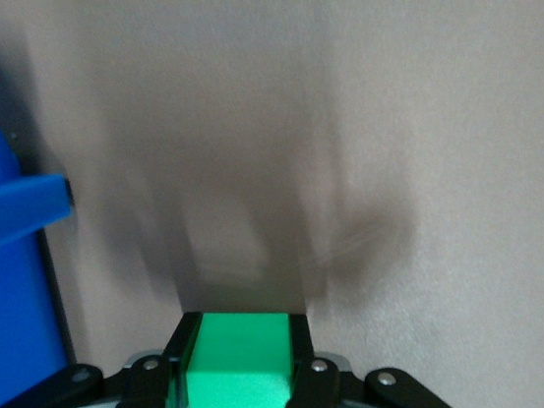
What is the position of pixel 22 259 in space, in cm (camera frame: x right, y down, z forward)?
(-9.8, 2.2, 14.8)

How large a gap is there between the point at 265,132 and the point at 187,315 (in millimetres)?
81

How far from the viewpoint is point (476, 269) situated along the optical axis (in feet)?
0.453

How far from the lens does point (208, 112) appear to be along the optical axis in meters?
0.140

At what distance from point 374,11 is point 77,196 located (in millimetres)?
132

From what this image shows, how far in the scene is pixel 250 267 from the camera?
15.1 centimetres

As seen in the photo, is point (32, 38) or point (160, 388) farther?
point (32, 38)

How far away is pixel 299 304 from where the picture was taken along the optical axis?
15.2cm

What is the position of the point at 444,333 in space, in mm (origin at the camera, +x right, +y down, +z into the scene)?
(66, 50, 145)

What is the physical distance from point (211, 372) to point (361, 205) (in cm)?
7.6

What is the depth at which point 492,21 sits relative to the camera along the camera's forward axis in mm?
120

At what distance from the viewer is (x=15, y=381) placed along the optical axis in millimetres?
151

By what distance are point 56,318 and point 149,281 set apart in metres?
0.050

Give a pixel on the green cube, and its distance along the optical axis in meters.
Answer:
(242, 376), 0.120 meters

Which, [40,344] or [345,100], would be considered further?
[40,344]

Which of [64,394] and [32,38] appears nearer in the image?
[64,394]

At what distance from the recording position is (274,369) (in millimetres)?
122

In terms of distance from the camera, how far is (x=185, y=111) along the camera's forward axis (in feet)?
0.464
